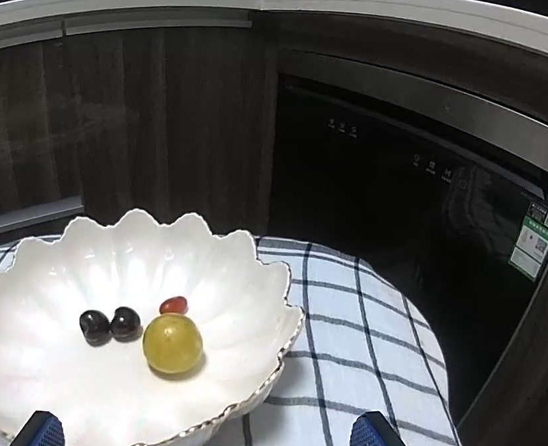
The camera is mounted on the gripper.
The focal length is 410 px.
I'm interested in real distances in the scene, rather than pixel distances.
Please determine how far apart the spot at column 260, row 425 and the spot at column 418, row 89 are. That's roughly 471 mm.
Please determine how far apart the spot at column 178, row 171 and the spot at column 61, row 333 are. That's roughly 532 mm.
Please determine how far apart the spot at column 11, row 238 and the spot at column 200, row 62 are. That's roughly 497 mm.
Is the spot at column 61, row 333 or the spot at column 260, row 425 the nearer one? The spot at column 260, row 425 sits closer.
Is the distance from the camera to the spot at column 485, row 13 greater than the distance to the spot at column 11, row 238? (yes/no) No.
